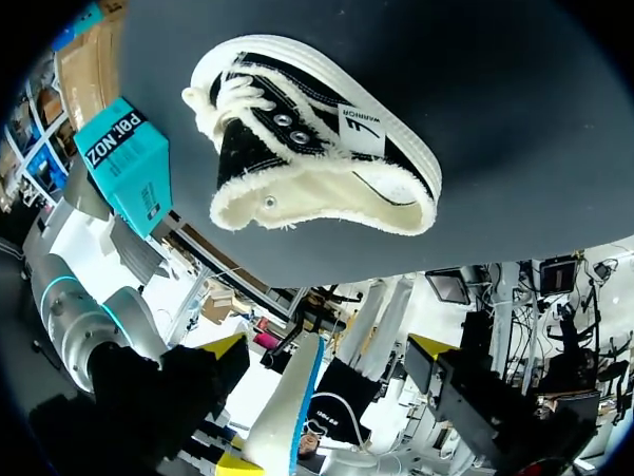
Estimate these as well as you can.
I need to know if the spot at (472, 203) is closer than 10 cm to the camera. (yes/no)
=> No.
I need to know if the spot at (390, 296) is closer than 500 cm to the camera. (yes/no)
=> Yes.
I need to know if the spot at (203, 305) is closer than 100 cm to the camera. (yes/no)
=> No.
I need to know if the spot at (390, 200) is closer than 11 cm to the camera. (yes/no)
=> No.
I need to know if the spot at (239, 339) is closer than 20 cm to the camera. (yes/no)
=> Yes.
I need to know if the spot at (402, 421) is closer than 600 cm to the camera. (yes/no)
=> Yes.
